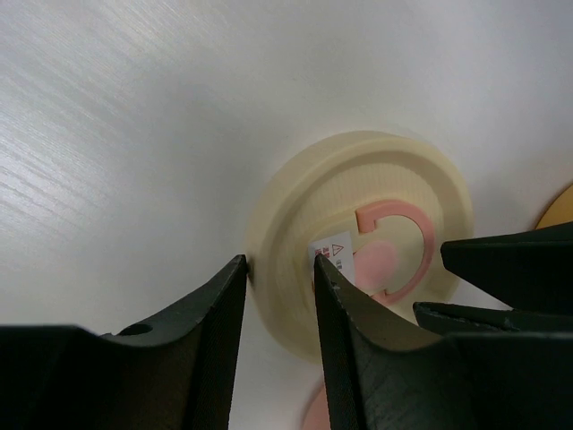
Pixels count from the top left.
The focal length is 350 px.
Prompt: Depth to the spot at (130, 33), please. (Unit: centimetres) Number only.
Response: 11.8

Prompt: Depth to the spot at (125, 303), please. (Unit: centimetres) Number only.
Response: 14.6

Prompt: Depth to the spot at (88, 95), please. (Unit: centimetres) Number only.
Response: 11.9

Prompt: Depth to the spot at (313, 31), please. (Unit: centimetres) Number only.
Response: 13.7

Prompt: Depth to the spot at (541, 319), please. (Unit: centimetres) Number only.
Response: 10.3

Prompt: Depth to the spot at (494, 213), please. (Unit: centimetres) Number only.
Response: 20.2

